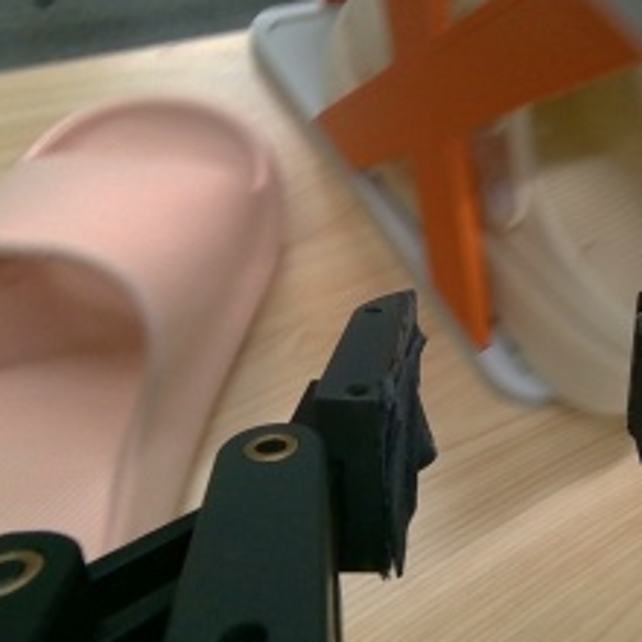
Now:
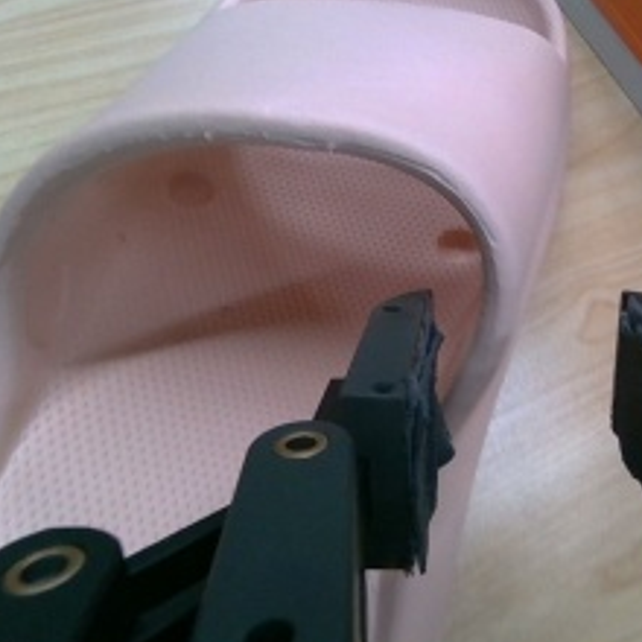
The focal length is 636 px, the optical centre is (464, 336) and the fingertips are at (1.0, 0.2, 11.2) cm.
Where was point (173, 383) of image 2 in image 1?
out of view
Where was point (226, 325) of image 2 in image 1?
[25, 360]
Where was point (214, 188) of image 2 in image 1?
[21, 271]
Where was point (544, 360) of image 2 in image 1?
[261, 374]
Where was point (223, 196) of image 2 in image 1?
[28, 280]
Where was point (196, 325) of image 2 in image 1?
[4, 360]
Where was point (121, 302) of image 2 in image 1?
out of view
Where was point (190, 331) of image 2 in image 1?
out of view
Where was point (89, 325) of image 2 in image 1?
out of view
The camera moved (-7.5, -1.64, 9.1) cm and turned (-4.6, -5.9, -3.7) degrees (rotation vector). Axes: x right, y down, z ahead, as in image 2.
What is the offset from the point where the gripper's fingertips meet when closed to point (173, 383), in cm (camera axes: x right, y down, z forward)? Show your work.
Match in image 1: out of view, so can't triangulate
Depth ≈ 12.9 cm
Right of the camera = (x - centre x) · depth / focal length = (173 - 464) · 12.9 / 636 = -5.9 cm
Down from the camera = (y - centre y) · depth / focal length = (383 - 336) · 12.9 / 636 = 1.0 cm
Offset = (right, down, depth) - fingertips = (-5.9, 1.0, 12.9) - (1.0, 0.2, 11.2) = (-6.9, 0.8, 1.7) cm
Between the fingers? no
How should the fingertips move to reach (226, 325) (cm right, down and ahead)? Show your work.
Match in image 1: (25, 360)
Lens distortion: small
Without the rotation = (25, 360) rotated by (4.6, 5.9, 3.7) degrees = (116, 284)
Parallax in x = 116 - 226 = -110 px
Pixels from centre = 116 - 464 = -348 px
Depth = (focal length · move right - pixels from centre · move ahead) / parallax = (636 · (-7.5) - (-348) · 9.1) / (-110) = (-4770 - (-3166.8)) / (-110) = -1603.2 / (-110) = 14.6 cm
Right of the camera = (x - centre x) · depth / focal length = (226 - 464) · 14.6 / 636 = -5.5 cm
Down from the camera = (y - centre y) · depth / focal length = (325 - 336) · 14.6 / 636 = -0.3 cm
Offset = (right, down, depth) - fingertips = (-5.5, -0.3, 14.6) - (1.0, 0.2, 11.2) = (-6.5, -0.5, 3.4) cm
Between the fingers? no
